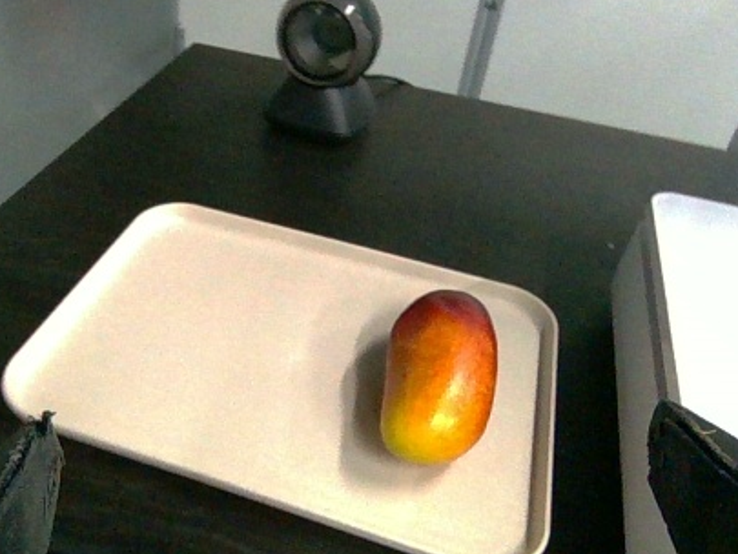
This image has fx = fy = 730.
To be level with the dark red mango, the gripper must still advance 22 centimetres.
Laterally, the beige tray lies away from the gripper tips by 5 centimetres left.
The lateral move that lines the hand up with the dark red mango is 7 centimetres right.
